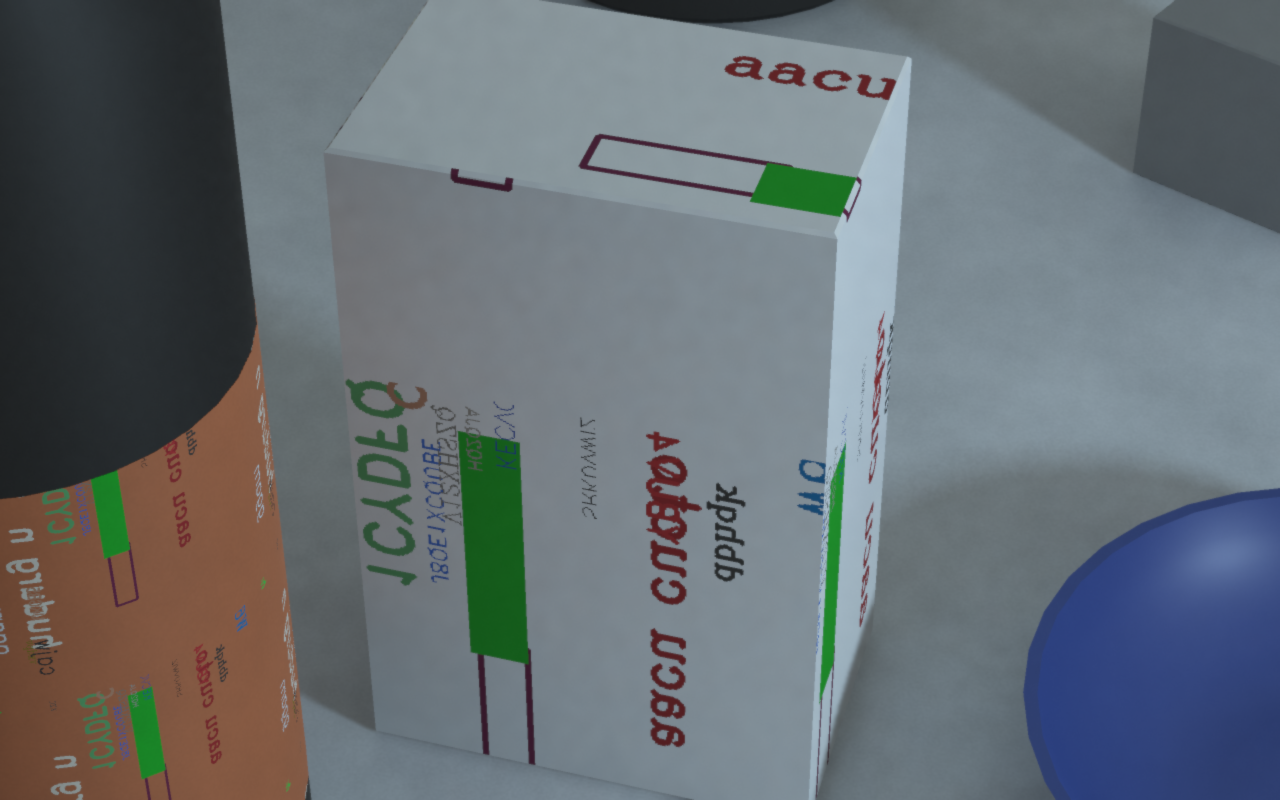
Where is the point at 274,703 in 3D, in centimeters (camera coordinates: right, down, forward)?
(-6.9, 5.7, 52.3)

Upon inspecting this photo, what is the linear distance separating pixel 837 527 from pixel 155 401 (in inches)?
6.51

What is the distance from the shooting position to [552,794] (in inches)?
23.99

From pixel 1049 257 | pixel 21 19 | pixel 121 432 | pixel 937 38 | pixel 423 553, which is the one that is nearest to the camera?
pixel 21 19

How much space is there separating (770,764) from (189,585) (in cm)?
16.0

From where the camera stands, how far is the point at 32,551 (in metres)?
0.46

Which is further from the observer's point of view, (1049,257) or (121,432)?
(1049,257)

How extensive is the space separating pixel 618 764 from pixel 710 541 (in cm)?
7.4

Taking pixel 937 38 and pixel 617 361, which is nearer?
pixel 617 361

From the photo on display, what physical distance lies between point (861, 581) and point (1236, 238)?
0.21 metres

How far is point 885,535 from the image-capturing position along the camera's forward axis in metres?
0.68

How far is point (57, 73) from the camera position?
409mm

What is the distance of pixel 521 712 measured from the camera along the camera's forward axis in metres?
0.61

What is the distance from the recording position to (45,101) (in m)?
0.41

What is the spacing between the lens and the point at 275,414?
71.2 centimetres

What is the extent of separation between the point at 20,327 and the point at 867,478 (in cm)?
22.1

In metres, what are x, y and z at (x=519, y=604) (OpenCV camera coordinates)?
(-0.025, 0.043, 0.585)

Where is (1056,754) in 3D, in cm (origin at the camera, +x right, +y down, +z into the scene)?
(8.8, 7.5, 58.4)

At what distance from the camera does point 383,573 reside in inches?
23.27

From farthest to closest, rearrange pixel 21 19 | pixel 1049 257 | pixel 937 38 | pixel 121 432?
pixel 937 38
pixel 1049 257
pixel 121 432
pixel 21 19

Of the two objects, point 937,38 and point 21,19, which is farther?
point 937,38

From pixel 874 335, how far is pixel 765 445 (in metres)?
0.04

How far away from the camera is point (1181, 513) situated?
63.2 cm
